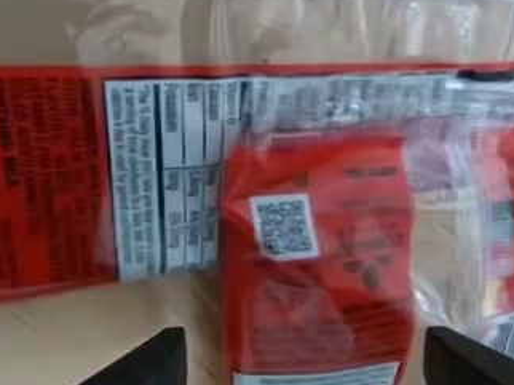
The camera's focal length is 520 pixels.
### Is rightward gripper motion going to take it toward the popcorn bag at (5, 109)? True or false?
false

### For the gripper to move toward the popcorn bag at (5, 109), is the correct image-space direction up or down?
up

